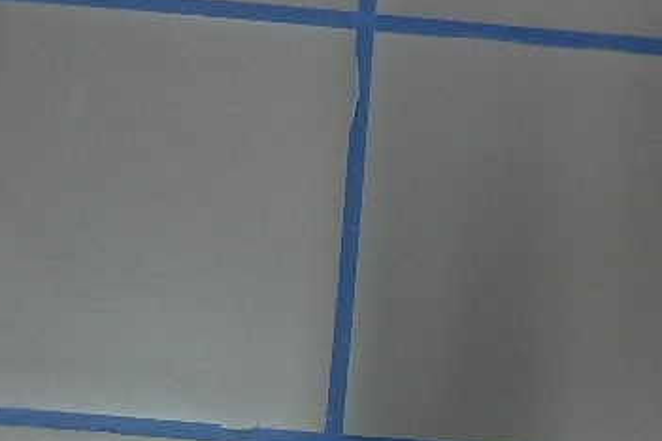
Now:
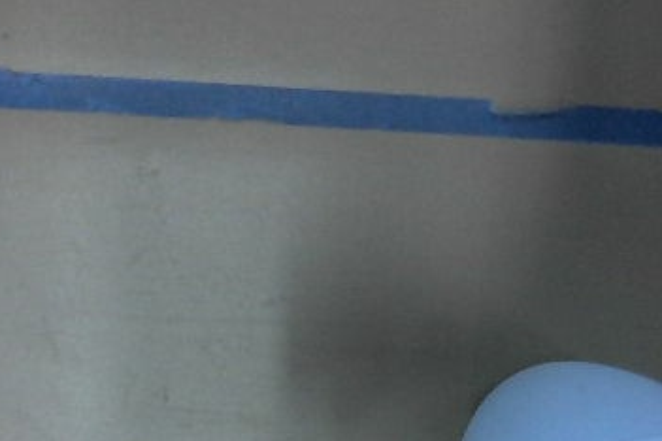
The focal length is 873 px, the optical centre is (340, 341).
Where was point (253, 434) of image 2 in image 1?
out of view
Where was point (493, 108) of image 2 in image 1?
[222, 426]
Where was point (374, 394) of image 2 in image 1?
out of view
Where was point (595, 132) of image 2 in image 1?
[270, 440]
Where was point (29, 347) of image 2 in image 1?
out of view
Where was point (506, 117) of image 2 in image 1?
[227, 433]
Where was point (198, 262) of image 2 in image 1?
out of view
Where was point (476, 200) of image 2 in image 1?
out of view
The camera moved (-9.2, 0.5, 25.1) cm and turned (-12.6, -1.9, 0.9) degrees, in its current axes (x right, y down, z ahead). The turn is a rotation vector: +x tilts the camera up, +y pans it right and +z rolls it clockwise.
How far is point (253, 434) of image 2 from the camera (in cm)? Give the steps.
Same point in image 1: out of view, so can't triangulate
Depth ≈ 26.1 cm
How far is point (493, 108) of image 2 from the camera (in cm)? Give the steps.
Same point in image 1: (222, 426)
Lens distortion: small
Corrected for the turn = (222, 426) rotated by (12.6, 1.9, -0.9) degrees = (251, 235)
Shift in x = 251 − 493 = -242 px
Pixels from centre = 251 − 340 = -89 px
Depth = (focal length × move right − pixels from centre × move ahead) / shift = (873 × (-9.2) − (-89) × 25.1) / (-242) = (-8031.6 − (-2233.9)) / (-242) = -5797.7 / (-242) = 24.0 cm
